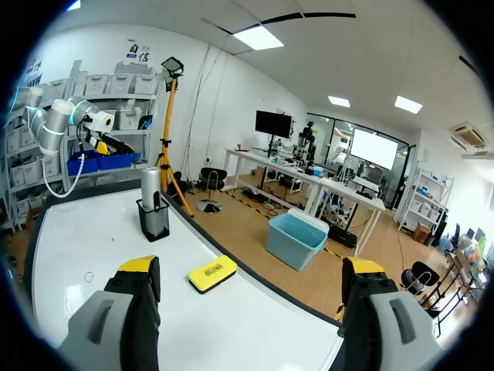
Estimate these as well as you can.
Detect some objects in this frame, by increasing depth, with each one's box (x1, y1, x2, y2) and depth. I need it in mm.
- yellow whiteboard eraser: [188, 255, 237, 294]; 285 mm
- black mesh pen holder: [136, 197, 170, 242]; 359 mm
- white desk: [310, 178, 385, 257]; 1273 mm
- white storage bin: [135, 75, 159, 95]; 1285 mm
- light blue plastic bin: [266, 213, 327, 271]; 1337 mm
- black monitor: [255, 111, 292, 138]; 2388 mm

